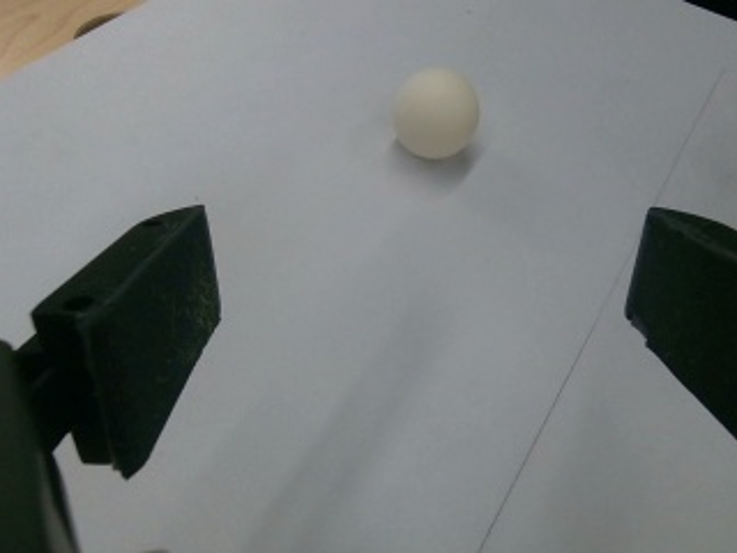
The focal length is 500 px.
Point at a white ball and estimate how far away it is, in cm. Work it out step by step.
Location: (436, 104)
Edge pixels: (436, 70), (436, 157)
Size in pixels = 157 - 70 = 87 px
Physical size ≈ 3.7 cm
Depth = focal length * physical size / size in pixels = 500 * 3.7 / 87 = 21.3 cm
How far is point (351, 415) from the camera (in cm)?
17.4
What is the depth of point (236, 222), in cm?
21.3
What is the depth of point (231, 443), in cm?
16.6
